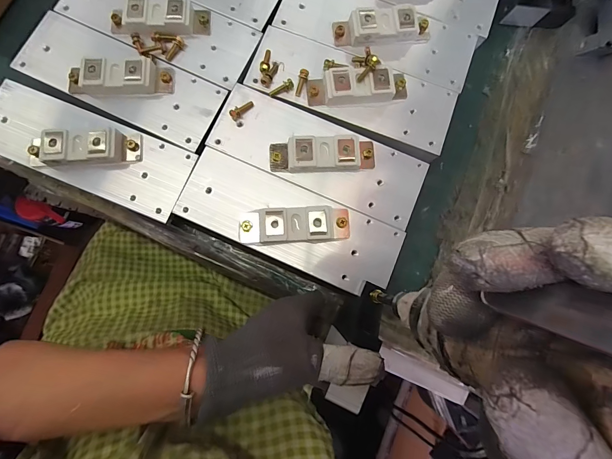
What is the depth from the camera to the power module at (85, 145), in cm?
26.3
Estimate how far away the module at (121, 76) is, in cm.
27.5
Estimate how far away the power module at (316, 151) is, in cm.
26.7
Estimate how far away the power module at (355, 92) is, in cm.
28.0
